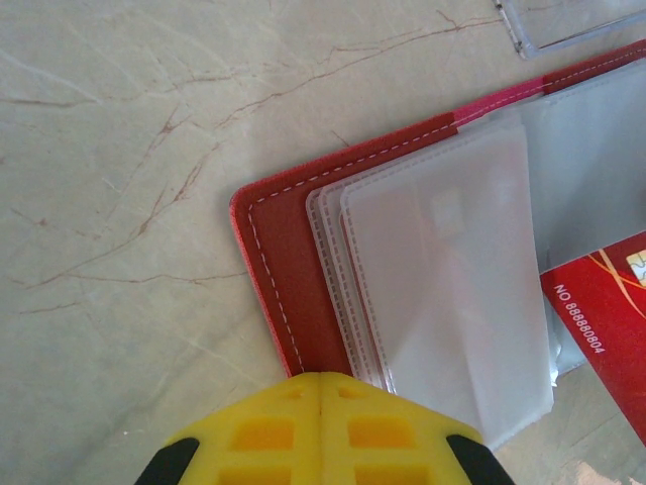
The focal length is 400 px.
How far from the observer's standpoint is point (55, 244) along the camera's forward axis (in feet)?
0.214

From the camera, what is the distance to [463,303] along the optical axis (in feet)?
0.326

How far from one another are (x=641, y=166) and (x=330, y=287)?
0.391 feet

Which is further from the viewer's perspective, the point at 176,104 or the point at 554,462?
the point at 554,462

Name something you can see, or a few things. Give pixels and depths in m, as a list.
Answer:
- thin red card [605, 322]: 0.111 m
- table [121, 201]: 0.069 m

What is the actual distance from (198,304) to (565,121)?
0.113 m

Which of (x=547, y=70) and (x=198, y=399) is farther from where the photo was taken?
(x=547, y=70)

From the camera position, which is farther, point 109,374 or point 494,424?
point 494,424

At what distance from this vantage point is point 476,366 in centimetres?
10.6

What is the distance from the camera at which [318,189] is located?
0.269 feet

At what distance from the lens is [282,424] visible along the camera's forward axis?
2.76 inches

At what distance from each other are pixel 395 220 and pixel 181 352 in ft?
0.171

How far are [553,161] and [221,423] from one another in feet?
0.366

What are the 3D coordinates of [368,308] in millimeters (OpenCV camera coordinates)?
(11, 14, 88)

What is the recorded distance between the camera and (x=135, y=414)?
76 millimetres

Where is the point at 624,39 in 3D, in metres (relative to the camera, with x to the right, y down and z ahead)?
(0.107, -0.071, 0.137)

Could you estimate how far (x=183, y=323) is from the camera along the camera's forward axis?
0.256ft

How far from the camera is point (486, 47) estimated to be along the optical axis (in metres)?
0.106
